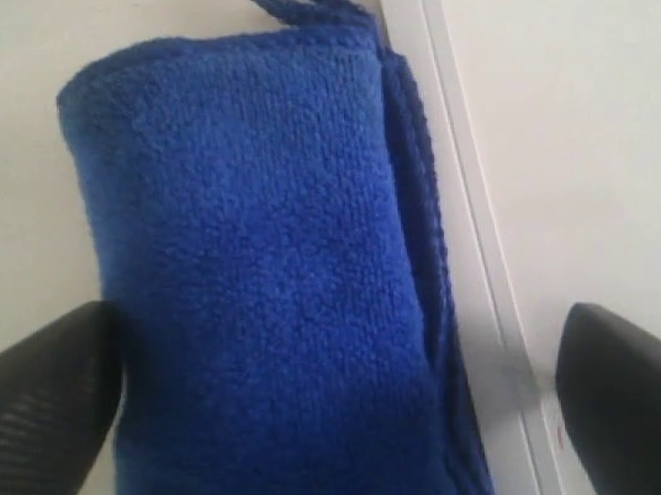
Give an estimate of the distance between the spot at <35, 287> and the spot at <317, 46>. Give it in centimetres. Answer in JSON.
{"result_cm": 9.6}
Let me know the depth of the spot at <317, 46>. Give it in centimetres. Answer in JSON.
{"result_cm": 11.8}
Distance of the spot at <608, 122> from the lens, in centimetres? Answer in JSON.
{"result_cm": 13.9}
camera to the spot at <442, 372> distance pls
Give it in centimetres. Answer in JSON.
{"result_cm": 12.5}
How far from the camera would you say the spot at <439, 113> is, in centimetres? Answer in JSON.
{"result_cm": 14.2}
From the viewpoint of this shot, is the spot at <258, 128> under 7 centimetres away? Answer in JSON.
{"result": false}
